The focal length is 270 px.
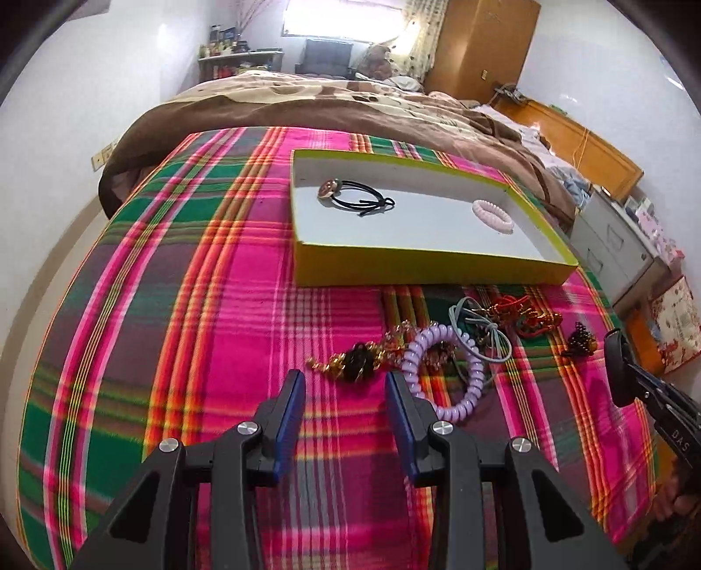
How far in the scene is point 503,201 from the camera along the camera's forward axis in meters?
0.295

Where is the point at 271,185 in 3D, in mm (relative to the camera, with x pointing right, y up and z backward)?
(-72, 116, -233)

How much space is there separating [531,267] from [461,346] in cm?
11.4

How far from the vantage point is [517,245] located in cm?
24.9

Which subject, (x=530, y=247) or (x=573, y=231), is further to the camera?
(x=573, y=231)

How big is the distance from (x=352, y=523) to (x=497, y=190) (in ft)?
1.216

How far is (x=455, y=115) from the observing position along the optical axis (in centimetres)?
96.6

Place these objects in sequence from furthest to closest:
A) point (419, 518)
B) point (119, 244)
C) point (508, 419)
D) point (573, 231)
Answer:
1. point (573, 231)
2. point (119, 244)
3. point (508, 419)
4. point (419, 518)

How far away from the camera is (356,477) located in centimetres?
10.4

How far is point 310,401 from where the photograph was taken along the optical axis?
124 mm

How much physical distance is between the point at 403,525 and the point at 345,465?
42 mm

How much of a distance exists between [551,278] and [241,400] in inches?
10.91

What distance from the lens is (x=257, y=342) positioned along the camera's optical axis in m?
0.137

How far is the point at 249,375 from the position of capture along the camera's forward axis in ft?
0.412

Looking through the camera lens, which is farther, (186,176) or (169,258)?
(186,176)

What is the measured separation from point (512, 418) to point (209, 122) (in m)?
0.808

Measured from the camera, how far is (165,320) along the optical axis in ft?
0.433

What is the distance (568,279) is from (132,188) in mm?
1058

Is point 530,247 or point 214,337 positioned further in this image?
point 530,247

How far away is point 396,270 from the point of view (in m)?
0.164

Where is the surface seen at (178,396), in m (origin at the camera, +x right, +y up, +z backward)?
(-0.083, -0.045, -0.110)

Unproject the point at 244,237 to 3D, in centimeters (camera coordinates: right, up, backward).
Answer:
(-7.5, 5.0, -18.3)

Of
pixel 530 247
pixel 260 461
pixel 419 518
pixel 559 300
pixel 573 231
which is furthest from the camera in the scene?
pixel 573 231
